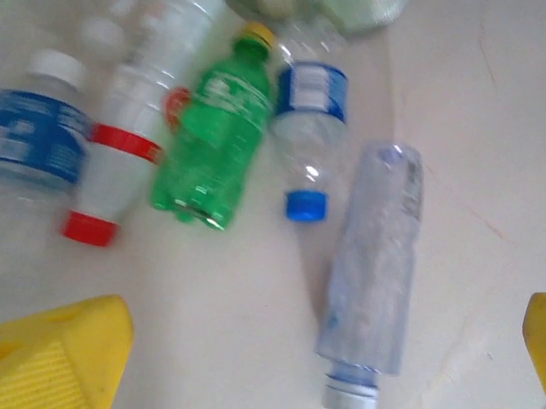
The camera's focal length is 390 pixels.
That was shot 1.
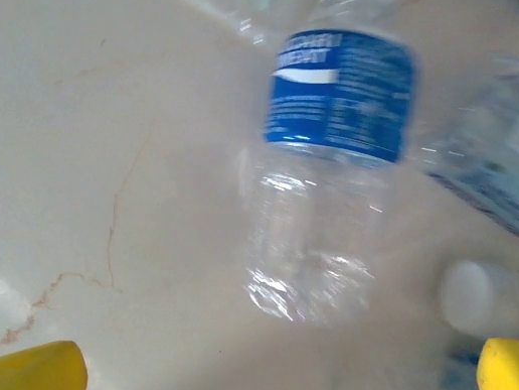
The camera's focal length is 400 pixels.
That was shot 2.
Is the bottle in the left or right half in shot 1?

right

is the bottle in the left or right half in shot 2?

right

